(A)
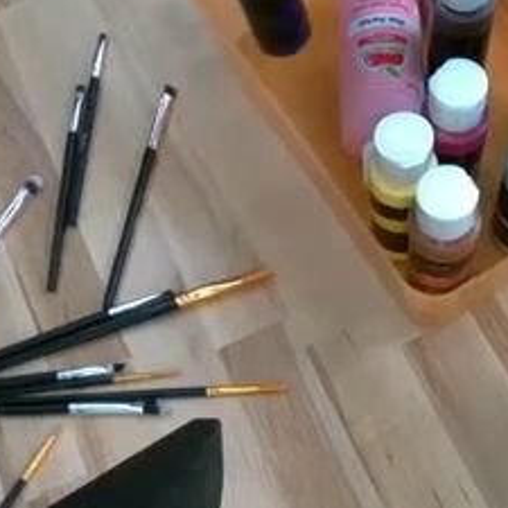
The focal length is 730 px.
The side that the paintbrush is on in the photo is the left.
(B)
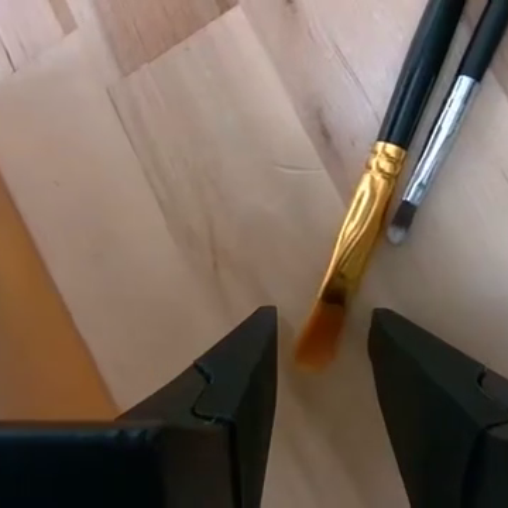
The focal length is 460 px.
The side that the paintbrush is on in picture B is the right.
